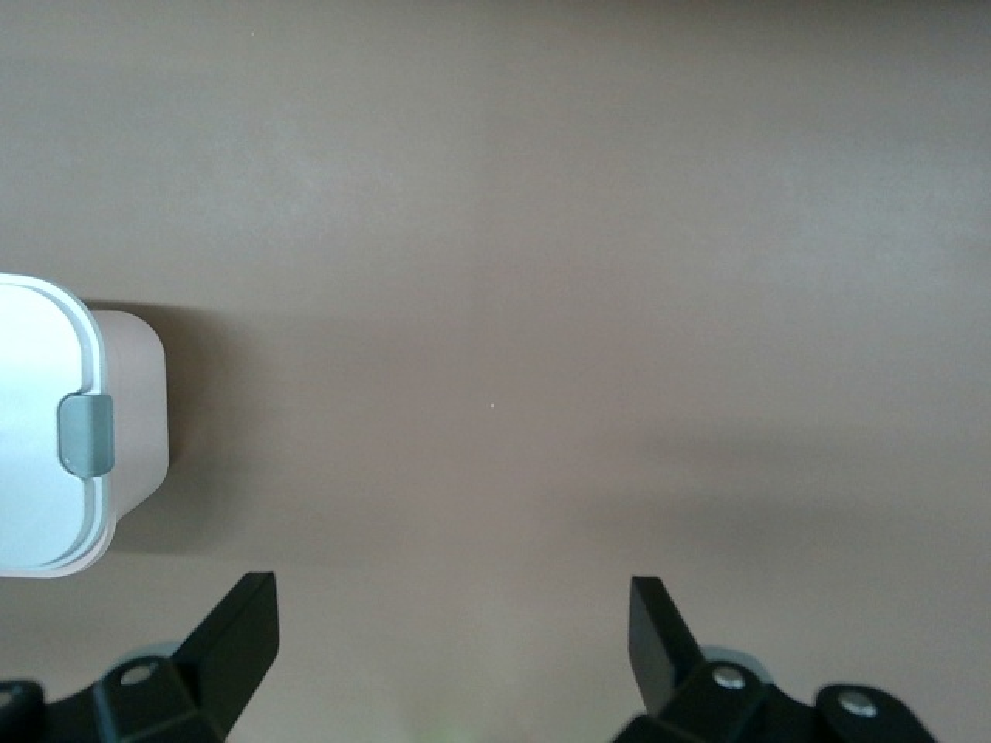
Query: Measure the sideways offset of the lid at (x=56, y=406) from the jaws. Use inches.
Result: Maybe 13.0 inches to the left.
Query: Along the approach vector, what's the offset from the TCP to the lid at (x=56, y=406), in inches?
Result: 11.9 inches.
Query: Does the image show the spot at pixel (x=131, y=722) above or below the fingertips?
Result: The spot at pixel (x=131, y=722) appears below the fingertips in the image.
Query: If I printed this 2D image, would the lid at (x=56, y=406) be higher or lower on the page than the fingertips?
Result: The lid at (x=56, y=406) is higher in the 2D image.
